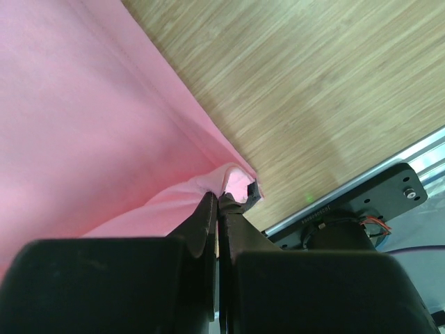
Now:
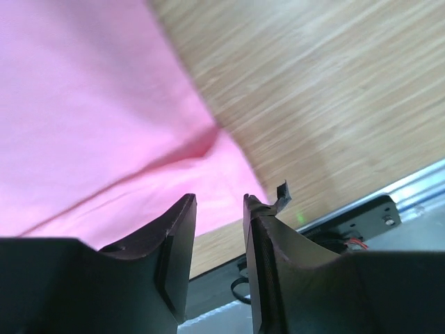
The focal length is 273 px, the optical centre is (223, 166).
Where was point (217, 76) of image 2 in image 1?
[170, 22]
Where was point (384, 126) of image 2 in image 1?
[384, 72]
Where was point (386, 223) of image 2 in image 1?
[407, 196]
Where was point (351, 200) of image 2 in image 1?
[362, 170]
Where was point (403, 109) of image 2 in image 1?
[404, 47]
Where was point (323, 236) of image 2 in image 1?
[333, 215]
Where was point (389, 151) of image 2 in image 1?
[397, 104]
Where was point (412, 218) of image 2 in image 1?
[442, 191]
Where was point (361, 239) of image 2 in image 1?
[382, 219]
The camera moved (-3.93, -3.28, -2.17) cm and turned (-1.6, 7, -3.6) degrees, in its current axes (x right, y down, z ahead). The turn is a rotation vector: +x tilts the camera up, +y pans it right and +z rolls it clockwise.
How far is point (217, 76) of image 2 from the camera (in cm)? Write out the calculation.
Same point in image 1: (170, 22)
Lens distortion: small
With the camera's turn undone = (170, 22) rotated by (1.6, -7, 3.6) degrees = (143, 3)
Parallax in x = 143 - 217 = -74 px
Pixels from centre = 143 - 223 = -80 px
Depth = (focal length × move right - pixels from centre × move ahead) / parallax = (273 × (-3.93) - (-80) × (-2.17)) / (-74) = (-1072.89 - 173.6) / (-74) = -1246.49 / (-74) = 16.8 cm
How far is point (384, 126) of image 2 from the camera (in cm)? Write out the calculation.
Same point in image 1: (384, 72)
Lens distortion: small
With the camera's turn undone = (384, 72) rotated by (1.6, -7, 3.6) degrees = (348, 78)
Parallax in y = 78 - 126 = -48 px
Pixels from centre = 78 - 166 = -88 px
Depth = (focal length × move down - pixels from centre × move ahead) / parallax = (273 × (-3.28) - (-88) × (-2.17)) / (-48) = (-895.44 - 190.96) / (-48) = -1086.4 / (-48) = 22.6 cm
